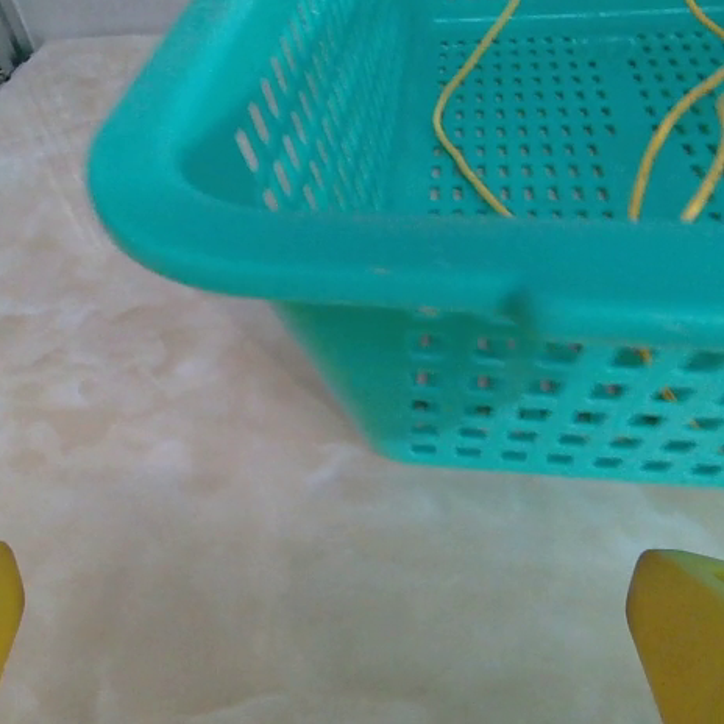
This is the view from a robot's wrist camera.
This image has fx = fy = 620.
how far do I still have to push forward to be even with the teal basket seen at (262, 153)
Approx. 0.06 m.

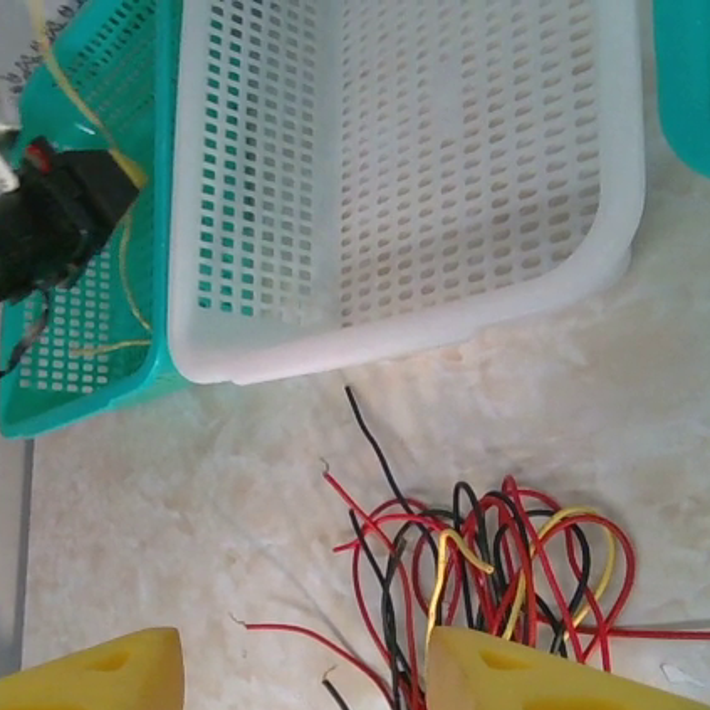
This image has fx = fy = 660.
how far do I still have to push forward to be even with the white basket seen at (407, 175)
Approx. 0.36 m.

